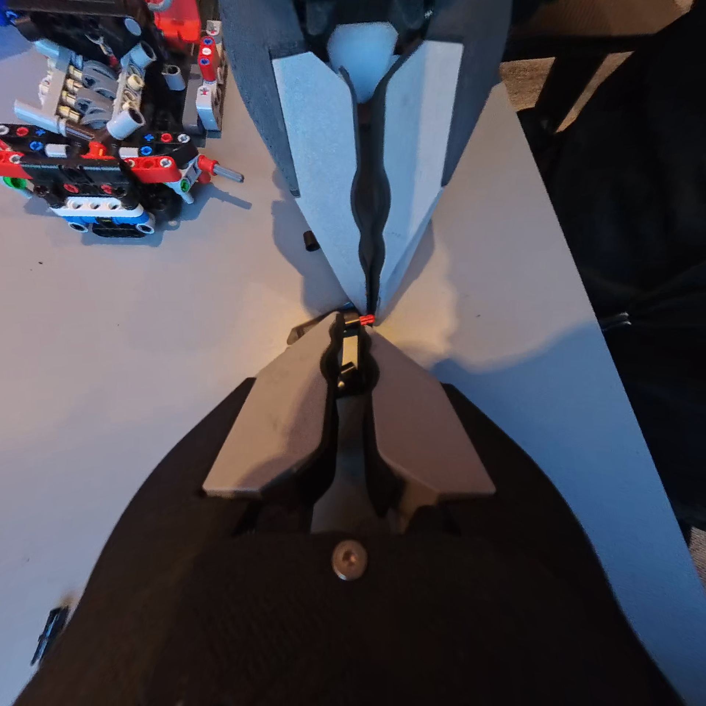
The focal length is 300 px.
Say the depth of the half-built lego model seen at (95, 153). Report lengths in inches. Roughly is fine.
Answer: Maybe 5 inches.
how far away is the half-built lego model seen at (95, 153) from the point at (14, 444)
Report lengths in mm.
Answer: It's about 137 millimetres.
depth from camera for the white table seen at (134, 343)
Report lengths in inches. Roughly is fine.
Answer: I'd estimate 6 inches.
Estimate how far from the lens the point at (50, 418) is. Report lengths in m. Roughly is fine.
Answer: The depth is 0.13 metres.
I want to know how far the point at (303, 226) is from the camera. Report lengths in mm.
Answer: 170 millimetres.
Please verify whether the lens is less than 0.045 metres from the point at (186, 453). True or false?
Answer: false
